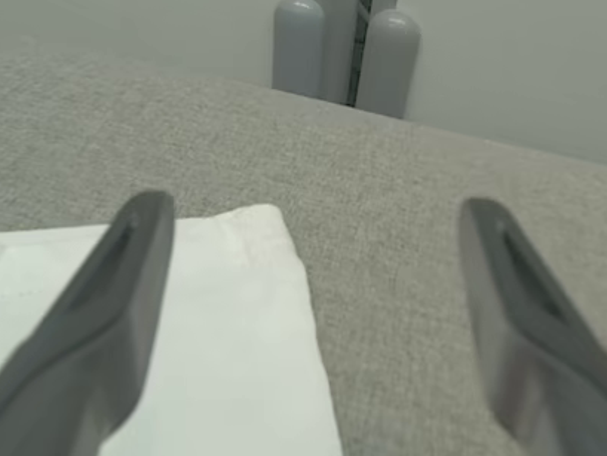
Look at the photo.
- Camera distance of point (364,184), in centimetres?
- About 23.7 cm.
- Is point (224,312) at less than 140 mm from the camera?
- No.
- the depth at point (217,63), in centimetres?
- About 58.4 cm.
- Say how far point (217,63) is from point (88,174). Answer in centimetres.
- About 37.7 cm.
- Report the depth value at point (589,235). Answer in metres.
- About 0.232 m.
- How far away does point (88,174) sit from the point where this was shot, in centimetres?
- About 22.5 cm.
